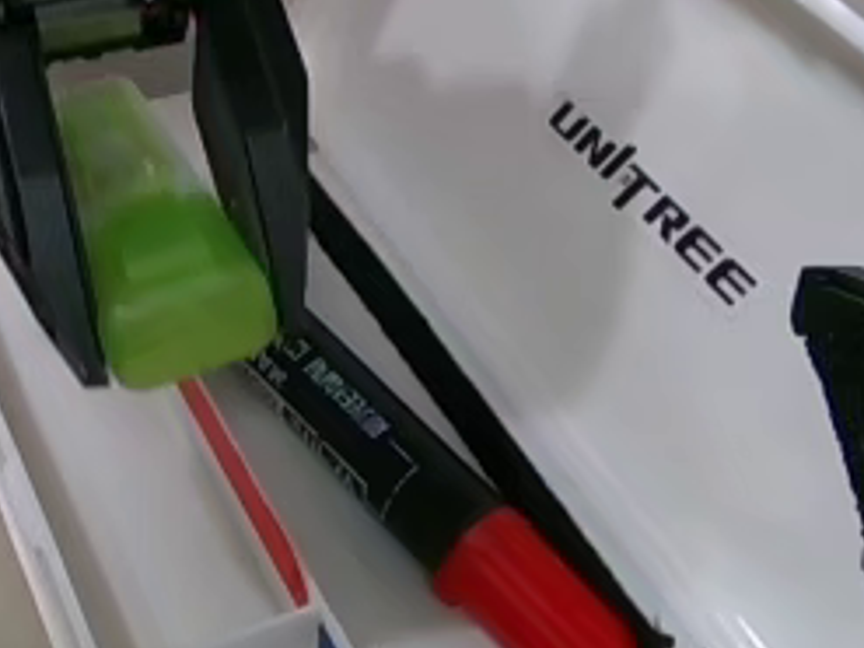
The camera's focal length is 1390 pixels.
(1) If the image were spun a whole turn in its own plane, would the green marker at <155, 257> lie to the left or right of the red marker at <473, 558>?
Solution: Left
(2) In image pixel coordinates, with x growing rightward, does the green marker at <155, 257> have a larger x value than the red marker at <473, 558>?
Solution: No
